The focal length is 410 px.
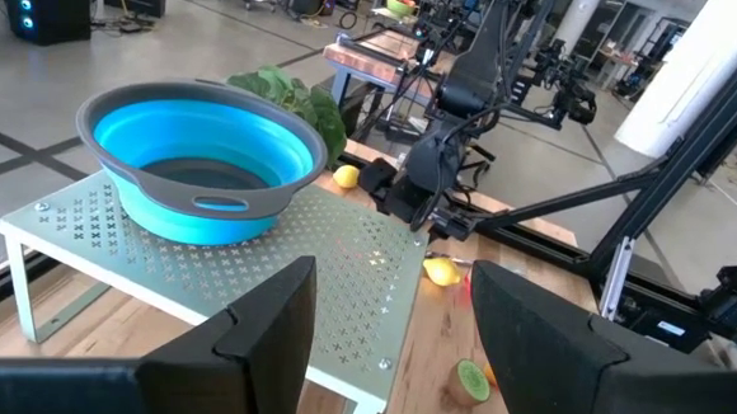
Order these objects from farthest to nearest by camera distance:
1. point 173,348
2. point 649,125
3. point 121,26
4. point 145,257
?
point 649,125 → point 121,26 → point 145,257 → point 173,348

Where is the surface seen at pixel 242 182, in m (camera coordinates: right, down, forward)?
(-0.128, -0.025, 0.411)

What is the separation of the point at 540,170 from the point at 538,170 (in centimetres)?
3.4

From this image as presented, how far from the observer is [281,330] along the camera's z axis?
73 millimetres

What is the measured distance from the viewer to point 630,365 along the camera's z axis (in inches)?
2.27

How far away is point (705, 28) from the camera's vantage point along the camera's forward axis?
3.509 metres

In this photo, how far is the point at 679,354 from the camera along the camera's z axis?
62mm

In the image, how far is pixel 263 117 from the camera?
42.5cm

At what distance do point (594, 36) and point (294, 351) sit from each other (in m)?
5.346

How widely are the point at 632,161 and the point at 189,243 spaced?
4.674 metres

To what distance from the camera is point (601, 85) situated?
4680 mm

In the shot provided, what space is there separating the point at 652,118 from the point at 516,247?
3.993m

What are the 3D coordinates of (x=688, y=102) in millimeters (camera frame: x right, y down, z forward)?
(2826, -927, 3707)

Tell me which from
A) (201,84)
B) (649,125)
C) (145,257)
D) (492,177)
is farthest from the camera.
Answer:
(649,125)

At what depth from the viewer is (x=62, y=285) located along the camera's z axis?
436 mm

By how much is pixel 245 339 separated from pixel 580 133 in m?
5.008

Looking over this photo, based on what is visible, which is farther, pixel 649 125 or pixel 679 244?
pixel 649 125

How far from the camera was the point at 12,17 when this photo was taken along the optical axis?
267.7 cm

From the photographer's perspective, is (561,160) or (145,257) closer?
(145,257)

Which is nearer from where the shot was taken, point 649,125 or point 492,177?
point 492,177

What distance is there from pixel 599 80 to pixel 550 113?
3.604 metres

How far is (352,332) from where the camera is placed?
317 millimetres

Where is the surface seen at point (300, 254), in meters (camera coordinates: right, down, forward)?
(-0.062, 0.043, 0.373)
